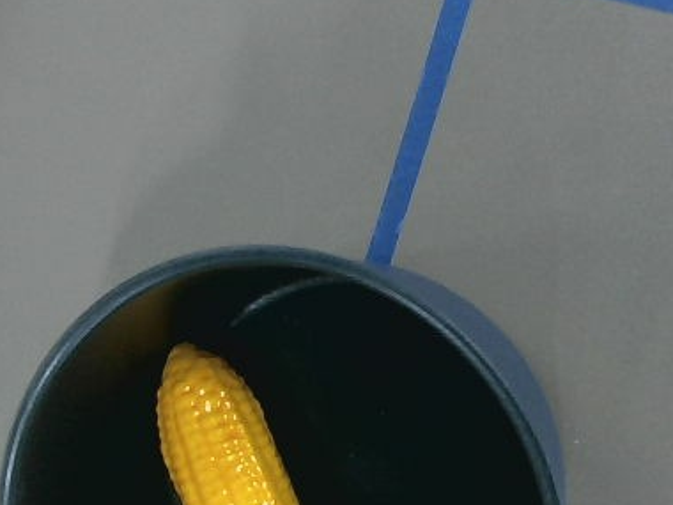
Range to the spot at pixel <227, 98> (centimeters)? Approx. 32.9 cm.
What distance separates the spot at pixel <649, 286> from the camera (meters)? Approx. 0.278 m.
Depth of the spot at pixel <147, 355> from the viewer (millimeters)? Approx. 300 mm.
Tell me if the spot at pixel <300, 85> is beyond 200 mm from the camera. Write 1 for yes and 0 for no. 1
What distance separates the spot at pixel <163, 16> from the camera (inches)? Approx. 13.3 in.
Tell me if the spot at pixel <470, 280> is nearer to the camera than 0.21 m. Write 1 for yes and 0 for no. 0
